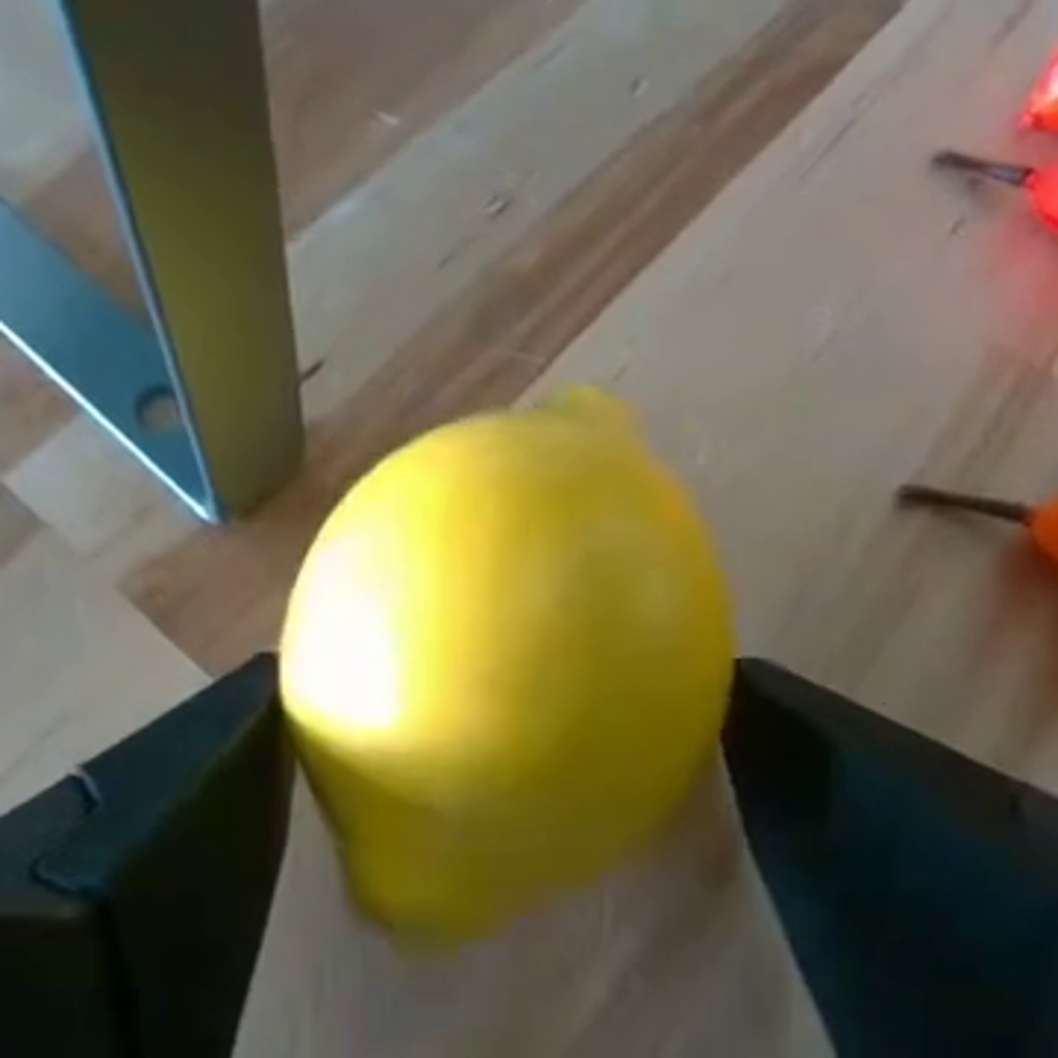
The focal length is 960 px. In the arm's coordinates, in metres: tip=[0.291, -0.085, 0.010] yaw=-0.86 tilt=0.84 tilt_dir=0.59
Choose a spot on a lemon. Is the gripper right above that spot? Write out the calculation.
Lemon: pixel (506, 662)
Spot straight below the gripper: (506, 703)
Offset right in the picture ≈ -0.007 m
Offset up in the picture ≈ -0.007 m, after correcting for the viewing angle (in raw pixels, the point is above the landing spot)
Picture right, in the arm's axes = (cos(yaw), sin(yaw)) = (cos(-0.86), sin(-0.86)) = (0.652, -0.758)
Picture up, in the arm's axes = (-sin(yaw), cos(yaw)) = (0.758, 0.652)
Move = offset right × picture right + offset up × picture up = -0.007 × (0.652, -0.758) + (-0.007) × (0.758, 0.652) = (-0.010, 0.001) m
Target = tip + move = (0.291, -0.085) + (-0.010, 0.001) = (0.281, -0.084) m
Length of the move = √((-0.010)² + 0.001²) = 0.010 m
Lined up (within 0.02 m)? 0.010 < 0.02, so yes
